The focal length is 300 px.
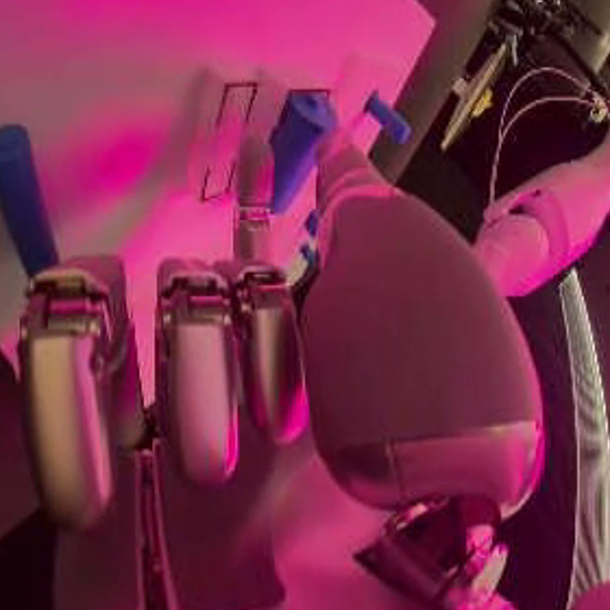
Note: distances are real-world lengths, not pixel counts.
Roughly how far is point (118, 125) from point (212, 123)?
0.04 m

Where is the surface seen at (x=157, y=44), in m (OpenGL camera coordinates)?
(-0.054, 0.072, -0.079)

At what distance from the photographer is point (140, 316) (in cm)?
18.8

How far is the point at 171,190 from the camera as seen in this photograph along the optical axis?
13.6cm

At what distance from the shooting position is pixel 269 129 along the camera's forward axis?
138 millimetres

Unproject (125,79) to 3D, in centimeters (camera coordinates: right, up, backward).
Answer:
(-6.5, 6.1, -7.8)

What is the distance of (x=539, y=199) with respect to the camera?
1.007ft

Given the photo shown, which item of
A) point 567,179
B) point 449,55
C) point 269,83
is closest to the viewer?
point 269,83

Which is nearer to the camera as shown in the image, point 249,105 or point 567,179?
point 249,105

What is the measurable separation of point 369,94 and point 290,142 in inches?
5.69

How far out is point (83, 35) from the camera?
5.7cm

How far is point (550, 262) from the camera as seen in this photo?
30.3 centimetres

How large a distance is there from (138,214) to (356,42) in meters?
0.17

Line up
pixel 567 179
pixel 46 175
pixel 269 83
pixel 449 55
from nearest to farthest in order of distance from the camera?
pixel 46 175 < pixel 269 83 < pixel 567 179 < pixel 449 55

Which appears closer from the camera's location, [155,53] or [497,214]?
[155,53]

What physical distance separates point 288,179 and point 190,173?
5.4cm

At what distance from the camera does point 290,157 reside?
14.5 centimetres

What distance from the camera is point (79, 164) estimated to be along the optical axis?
3.37 inches

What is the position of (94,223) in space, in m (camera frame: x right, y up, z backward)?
(-0.095, 0.025, -0.110)

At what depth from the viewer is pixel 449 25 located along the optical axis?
0.28 metres

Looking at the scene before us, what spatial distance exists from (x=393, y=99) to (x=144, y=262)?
293 millimetres

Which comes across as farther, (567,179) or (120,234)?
(567,179)
